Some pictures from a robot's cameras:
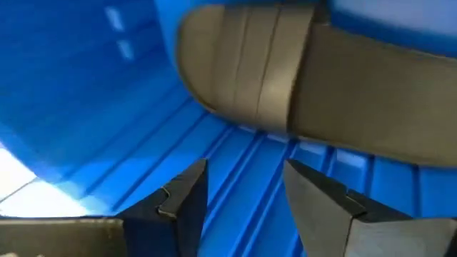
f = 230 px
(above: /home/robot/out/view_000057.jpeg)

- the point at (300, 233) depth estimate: 8.8cm.
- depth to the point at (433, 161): 16.7cm.
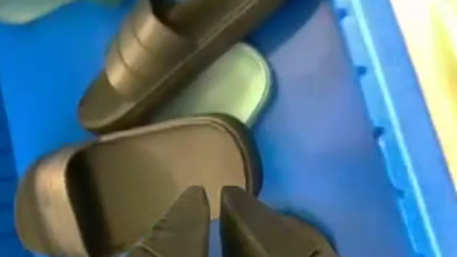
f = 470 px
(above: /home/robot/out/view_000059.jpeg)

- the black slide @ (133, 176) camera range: 43.2cm.
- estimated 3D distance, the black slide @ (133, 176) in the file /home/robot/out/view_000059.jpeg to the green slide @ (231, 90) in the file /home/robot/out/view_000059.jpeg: 12.1cm.
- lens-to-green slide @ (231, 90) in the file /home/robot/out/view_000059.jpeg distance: 43.7cm.
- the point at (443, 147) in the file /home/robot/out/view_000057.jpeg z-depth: 16.3cm.
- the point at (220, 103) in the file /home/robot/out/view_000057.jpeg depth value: 21.9cm.
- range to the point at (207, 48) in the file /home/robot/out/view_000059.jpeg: 40.7cm.
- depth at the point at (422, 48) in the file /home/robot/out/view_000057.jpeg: 16.3cm.
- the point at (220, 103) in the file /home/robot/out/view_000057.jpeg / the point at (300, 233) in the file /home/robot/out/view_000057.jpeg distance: 15.0cm.
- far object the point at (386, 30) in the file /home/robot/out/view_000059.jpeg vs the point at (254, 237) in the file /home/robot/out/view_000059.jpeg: The point at (386, 30) in the file /home/robot/out/view_000059.jpeg.
